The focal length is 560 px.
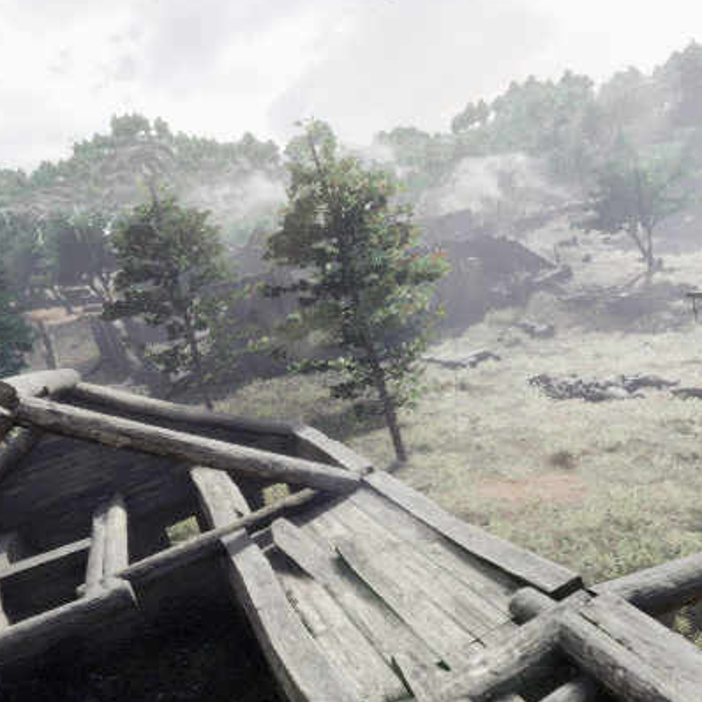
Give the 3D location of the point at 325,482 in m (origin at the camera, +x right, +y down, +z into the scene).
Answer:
(-0.42, 2.13, 8.85)

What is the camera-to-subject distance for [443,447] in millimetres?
20687

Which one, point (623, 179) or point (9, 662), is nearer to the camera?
point (9, 662)

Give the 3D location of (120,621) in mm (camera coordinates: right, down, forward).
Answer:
(-5325, 6280, 12318)

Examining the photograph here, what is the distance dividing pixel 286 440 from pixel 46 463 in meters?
5.25

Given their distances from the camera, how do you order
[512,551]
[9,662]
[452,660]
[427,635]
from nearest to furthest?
[452,660], [427,635], [512,551], [9,662]

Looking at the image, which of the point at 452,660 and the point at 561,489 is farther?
the point at 561,489

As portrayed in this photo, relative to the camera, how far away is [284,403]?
1139 inches

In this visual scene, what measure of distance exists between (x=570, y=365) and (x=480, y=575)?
958 inches

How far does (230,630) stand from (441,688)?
9.82 m

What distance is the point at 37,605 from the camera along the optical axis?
9.18 metres

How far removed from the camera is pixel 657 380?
2383 centimetres

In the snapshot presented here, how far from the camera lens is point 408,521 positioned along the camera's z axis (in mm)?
7710

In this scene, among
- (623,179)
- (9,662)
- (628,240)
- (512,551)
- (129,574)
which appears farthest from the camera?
(628,240)

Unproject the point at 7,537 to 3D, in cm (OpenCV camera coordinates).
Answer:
(-687, 375, 1072)

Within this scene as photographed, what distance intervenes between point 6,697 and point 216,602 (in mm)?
4835

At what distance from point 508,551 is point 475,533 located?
623 millimetres

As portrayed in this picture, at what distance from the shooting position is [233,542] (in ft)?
26.7

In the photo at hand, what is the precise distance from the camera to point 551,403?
24.4 meters

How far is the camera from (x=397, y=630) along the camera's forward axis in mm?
5539

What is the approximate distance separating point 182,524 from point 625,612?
15.4 metres

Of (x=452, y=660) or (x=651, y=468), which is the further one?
(x=651, y=468)

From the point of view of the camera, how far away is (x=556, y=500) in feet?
51.3
